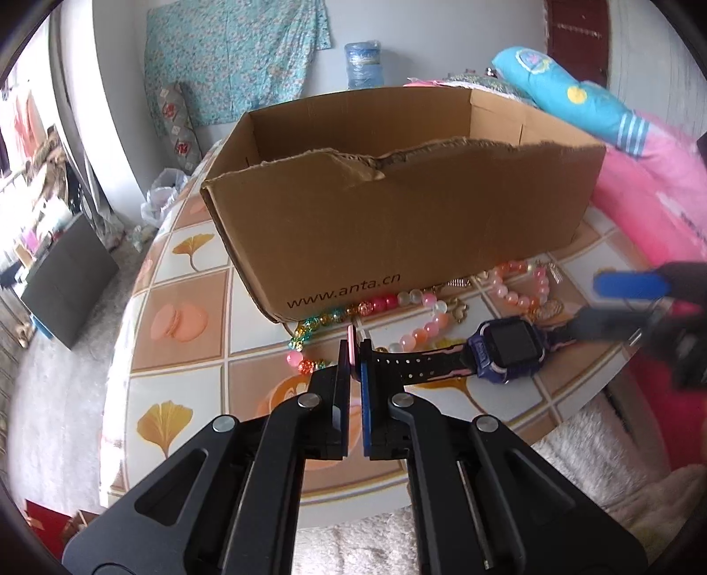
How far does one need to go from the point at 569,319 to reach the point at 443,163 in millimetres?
156

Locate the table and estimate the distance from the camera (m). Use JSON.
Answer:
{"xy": [177, 363], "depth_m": 0.166}

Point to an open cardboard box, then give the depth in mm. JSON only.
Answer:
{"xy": [398, 221], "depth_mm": 146}

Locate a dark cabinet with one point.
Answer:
(66, 274)

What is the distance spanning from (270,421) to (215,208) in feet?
0.323

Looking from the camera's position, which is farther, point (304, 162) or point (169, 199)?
point (169, 199)

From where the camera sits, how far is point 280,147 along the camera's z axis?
0.321 meters

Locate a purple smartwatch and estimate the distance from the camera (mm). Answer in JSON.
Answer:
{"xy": [508, 350], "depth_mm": 138}

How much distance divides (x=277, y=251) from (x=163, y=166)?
196.2 centimetres

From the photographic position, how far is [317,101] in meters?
0.291

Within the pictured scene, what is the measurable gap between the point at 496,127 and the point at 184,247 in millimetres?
406

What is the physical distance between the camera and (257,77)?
143.5 centimetres

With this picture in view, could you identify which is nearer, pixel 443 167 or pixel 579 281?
pixel 443 167

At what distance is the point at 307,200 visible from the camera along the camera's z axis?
0.124m

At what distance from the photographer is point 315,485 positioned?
0.372 feet

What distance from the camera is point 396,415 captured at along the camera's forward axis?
0.073 metres

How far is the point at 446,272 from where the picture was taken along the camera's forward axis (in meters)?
0.192

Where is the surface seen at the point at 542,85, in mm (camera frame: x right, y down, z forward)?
(521, -548, 466)

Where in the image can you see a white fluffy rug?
(575, 442)

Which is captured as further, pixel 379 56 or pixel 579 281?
pixel 379 56

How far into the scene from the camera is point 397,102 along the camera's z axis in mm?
312

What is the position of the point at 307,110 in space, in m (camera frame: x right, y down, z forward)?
(-0.062, -0.221, 0.297)
